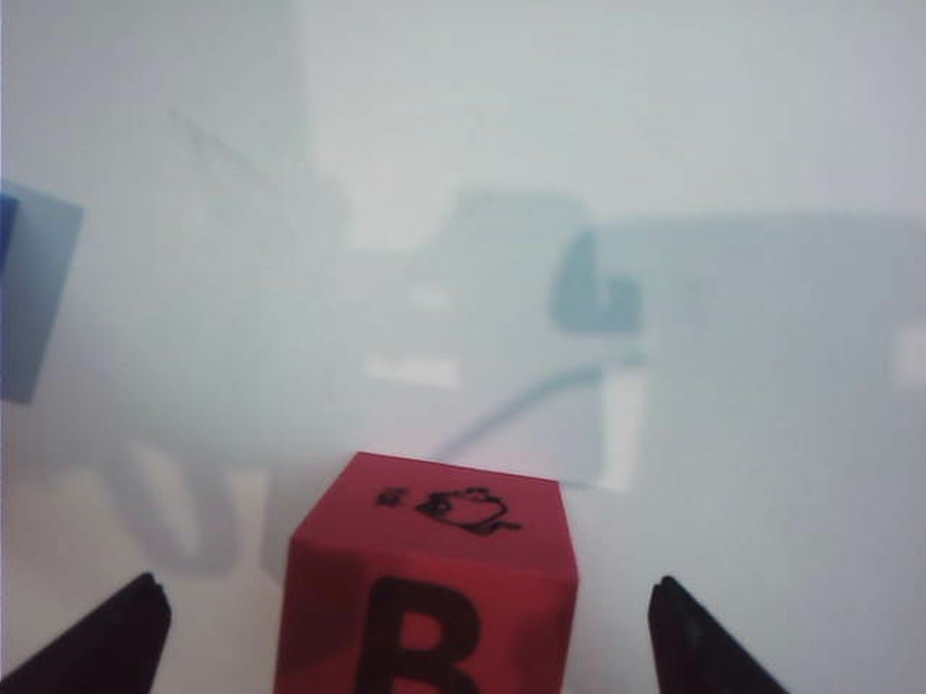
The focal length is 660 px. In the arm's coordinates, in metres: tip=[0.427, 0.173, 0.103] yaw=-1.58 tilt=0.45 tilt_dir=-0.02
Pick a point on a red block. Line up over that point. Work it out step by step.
Red block: pixel (427, 580)
Where the gripper would land: (416, 568)
Error right in the image ≈ 0.002 m
Error up in the image ≈ -0.002 m
Image right, in the arm's axes = (cos(yaw), sin(yaw)) = (cos(-1.58), sin(-1.58)) = (-0.009, -1.000)
Image up, in the arm's axes = (-sin(yaw), cos(yaw)) = (1.000, -0.009)
Move = error right × image right + error up × image up = 0.002 × (-0.009, -1.000) + (-0.002) × (1.000, -0.009) = (-0.002, -0.002) m
Target = tip + move = (0.427, 0.173) + (-0.002, -0.002) = (0.425, 0.171) m
Length of the move = √((-0.002)² + (-0.002)²) = 0.003 m
Lined up before the move (within 0.02 m)? 0.003 < 0.02, so yes
